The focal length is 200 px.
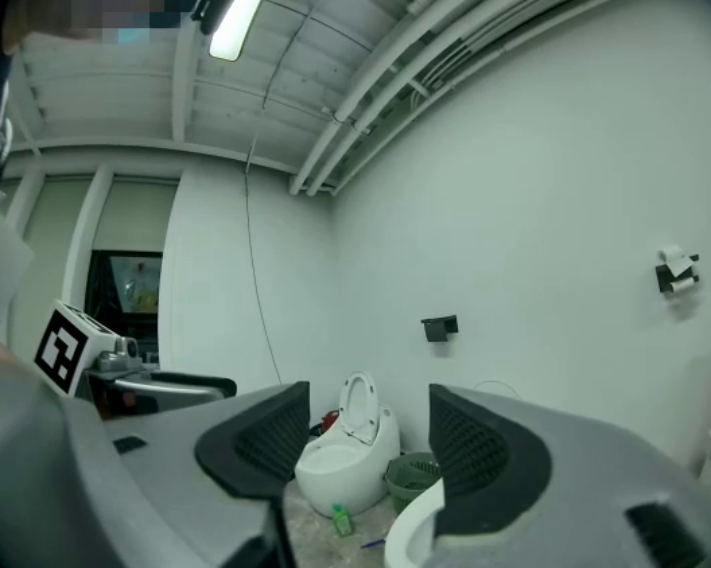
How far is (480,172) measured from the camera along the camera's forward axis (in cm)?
91.4

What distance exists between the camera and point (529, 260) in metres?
0.730

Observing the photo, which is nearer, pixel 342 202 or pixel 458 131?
pixel 458 131

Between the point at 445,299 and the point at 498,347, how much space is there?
0.393 meters

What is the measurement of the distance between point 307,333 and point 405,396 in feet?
3.154

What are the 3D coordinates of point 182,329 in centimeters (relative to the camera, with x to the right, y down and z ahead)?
(-124.5, 32.1, 121.2)

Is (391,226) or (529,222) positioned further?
(391,226)

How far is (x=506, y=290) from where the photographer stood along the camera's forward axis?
814 millimetres

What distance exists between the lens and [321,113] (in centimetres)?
146.1

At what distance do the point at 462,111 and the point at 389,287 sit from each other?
1310mm

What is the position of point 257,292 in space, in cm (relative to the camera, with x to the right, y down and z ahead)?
(-80.3, 7.2, 159.6)

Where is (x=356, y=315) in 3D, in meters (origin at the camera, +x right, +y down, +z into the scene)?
(0.005, 0.281, 1.793)

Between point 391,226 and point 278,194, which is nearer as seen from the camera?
point 391,226

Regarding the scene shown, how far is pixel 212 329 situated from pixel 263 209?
45.21 inches

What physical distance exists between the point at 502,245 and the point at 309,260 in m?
1.592

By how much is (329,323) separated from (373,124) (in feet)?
6.378

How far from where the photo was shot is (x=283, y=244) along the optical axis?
182.6 centimetres

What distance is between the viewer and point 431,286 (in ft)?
3.859

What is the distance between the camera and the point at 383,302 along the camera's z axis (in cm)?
151.5

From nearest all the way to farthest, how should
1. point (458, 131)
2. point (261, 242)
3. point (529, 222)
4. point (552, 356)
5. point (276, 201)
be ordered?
point (552, 356), point (529, 222), point (458, 131), point (261, 242), point (276, 201)

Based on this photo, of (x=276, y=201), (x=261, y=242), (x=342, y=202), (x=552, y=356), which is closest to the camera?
(x=552, y=356)

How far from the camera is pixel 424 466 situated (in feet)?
3.026

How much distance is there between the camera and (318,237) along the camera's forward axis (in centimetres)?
205.3
